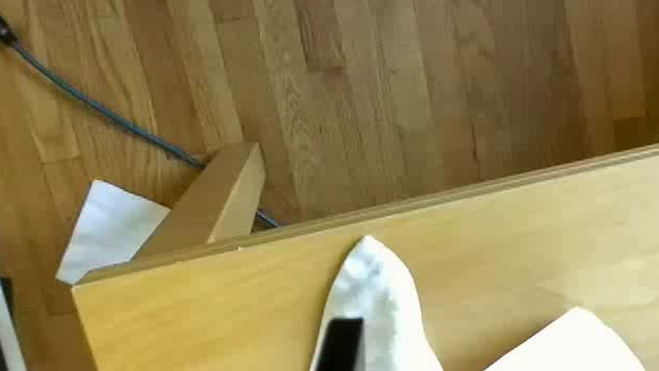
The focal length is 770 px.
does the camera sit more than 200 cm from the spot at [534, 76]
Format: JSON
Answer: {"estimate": false}
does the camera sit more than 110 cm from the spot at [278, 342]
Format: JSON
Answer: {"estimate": false}
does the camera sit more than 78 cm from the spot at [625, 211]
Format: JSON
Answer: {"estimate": false}
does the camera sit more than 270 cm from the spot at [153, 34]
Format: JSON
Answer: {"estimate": false}
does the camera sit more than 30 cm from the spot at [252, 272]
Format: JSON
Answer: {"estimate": true}
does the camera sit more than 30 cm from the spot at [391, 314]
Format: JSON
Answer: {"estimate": true}
